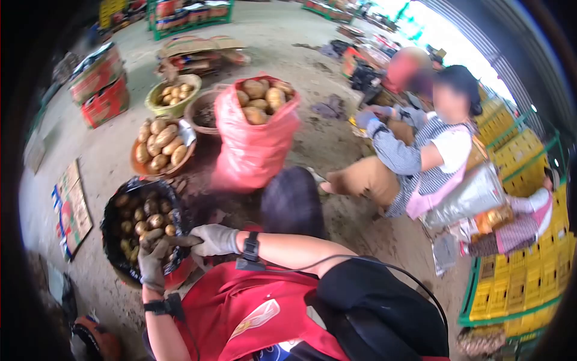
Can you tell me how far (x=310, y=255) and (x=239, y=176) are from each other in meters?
0.517

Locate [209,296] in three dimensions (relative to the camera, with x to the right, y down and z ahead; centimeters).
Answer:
(-28.3, 33.0, 45.6)

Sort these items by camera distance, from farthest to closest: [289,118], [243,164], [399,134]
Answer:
[399,134], [243,164], [289,118]

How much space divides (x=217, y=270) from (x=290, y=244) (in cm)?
34.8

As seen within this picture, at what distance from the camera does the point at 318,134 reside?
125.8 cm

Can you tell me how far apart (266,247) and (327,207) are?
66.9cm

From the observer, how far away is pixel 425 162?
19.91 inches

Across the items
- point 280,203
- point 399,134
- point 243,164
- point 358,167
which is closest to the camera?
point 280,203

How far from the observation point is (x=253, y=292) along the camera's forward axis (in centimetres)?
37.8

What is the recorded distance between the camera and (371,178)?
61.0cm

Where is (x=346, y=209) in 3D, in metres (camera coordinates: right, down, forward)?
(0.269, 0.112, 1.066)

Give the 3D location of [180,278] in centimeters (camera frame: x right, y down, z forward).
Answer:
(-45.9, 33.9, 53.8)

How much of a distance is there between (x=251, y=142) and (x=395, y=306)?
58.1cm

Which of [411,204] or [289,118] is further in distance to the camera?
[411,204]

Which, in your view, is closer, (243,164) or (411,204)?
(243,164)

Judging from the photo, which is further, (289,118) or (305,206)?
(289,118)

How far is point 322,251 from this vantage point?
374 mm

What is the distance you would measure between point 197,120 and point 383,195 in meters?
1.029

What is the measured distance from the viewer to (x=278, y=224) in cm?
50.9

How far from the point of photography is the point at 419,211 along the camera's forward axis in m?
0.804

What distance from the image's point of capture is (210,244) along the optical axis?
0.382 m

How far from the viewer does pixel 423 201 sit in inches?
29.41

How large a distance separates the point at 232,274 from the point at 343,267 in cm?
42.7
